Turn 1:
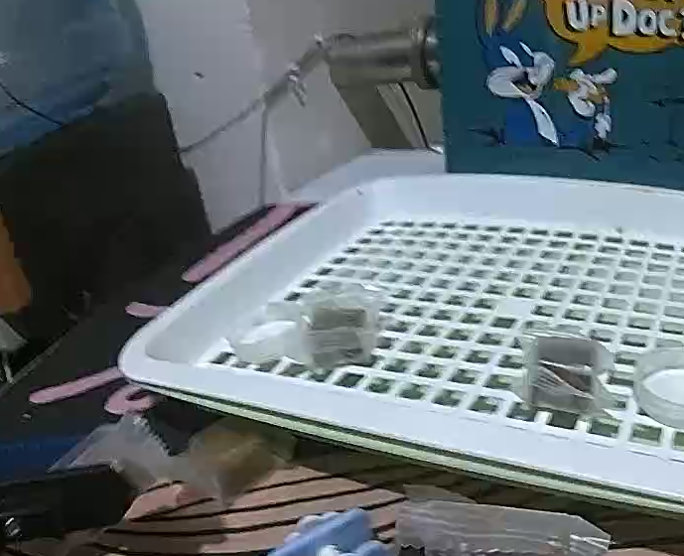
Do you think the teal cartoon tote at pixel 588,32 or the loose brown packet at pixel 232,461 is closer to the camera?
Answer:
loose brown packet
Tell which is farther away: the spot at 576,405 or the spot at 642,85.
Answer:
spot at 642,85
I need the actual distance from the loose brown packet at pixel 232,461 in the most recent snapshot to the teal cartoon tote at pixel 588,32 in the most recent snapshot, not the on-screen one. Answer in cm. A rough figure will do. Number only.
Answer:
42
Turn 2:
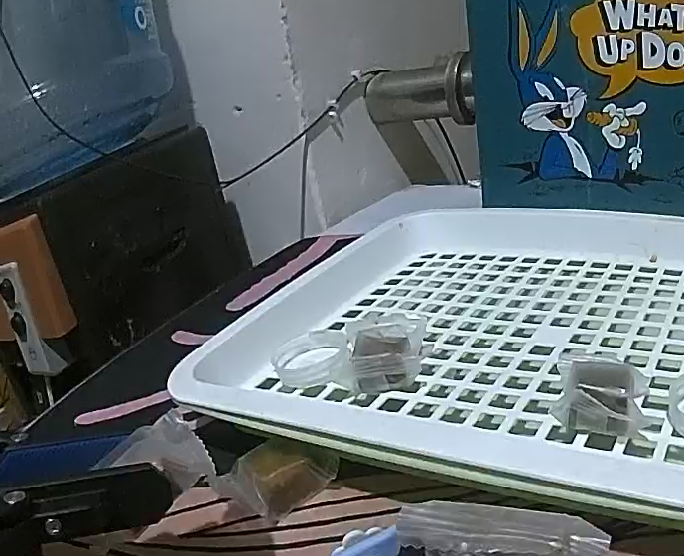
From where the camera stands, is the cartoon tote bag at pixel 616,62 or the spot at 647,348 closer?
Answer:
spot at 647,348
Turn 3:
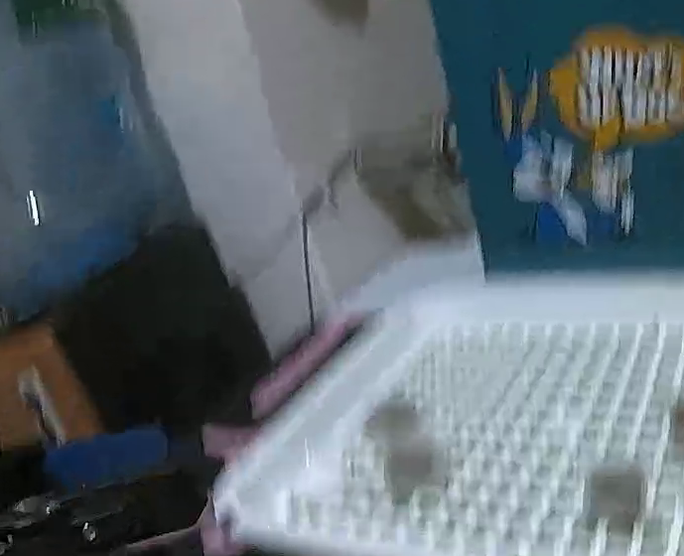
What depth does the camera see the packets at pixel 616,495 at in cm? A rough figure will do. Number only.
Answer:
22
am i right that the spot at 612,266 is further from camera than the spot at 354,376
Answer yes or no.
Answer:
Yes.
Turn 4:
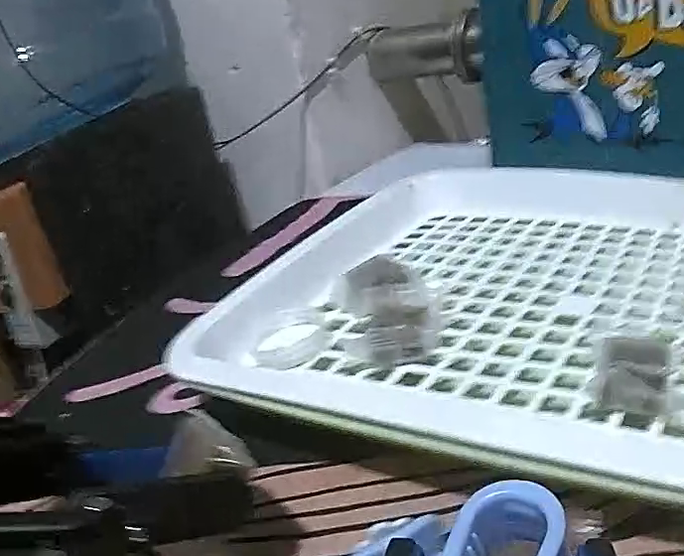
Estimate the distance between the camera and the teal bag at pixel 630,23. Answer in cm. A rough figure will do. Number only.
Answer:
42
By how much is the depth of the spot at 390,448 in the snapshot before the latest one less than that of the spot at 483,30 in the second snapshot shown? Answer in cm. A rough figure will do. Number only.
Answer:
19
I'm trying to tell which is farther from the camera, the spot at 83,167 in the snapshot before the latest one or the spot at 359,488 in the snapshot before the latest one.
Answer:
spot at 83,167 in the snapshot before the latest one
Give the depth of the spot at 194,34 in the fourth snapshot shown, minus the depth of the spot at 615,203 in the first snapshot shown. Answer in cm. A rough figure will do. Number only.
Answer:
27
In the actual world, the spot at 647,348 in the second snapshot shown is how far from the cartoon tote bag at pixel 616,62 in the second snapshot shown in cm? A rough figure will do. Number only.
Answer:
30
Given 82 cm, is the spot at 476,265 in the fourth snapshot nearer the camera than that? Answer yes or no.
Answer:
Yes.
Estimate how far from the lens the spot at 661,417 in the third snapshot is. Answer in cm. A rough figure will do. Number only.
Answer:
28
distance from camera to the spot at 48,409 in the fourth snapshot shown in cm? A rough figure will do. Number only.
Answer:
34
